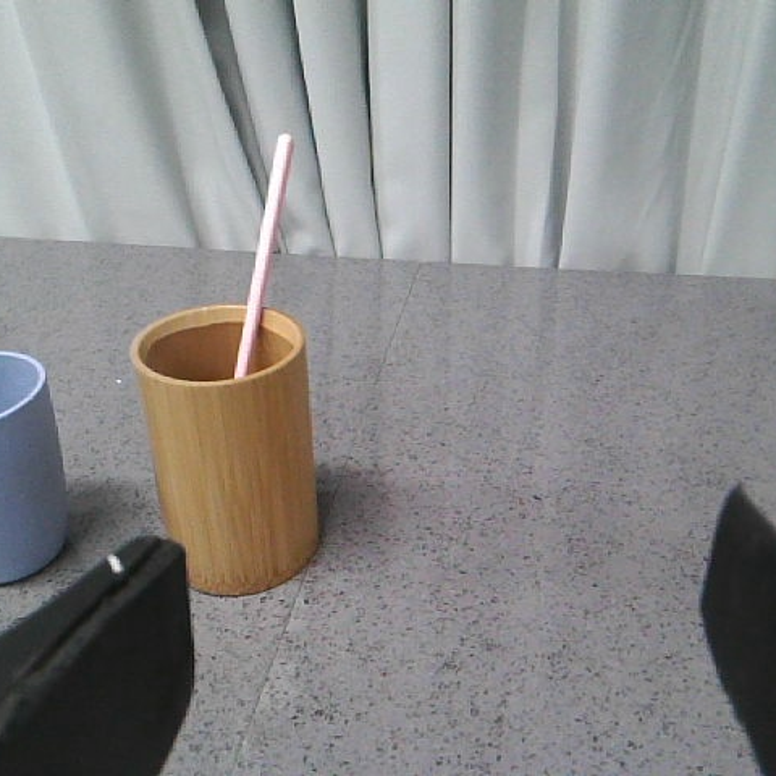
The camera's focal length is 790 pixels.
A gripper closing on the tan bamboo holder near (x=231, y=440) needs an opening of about 7.6 cm.
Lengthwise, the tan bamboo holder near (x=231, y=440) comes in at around 15.0 cm.
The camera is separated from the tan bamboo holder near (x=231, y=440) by 36.9 cm.
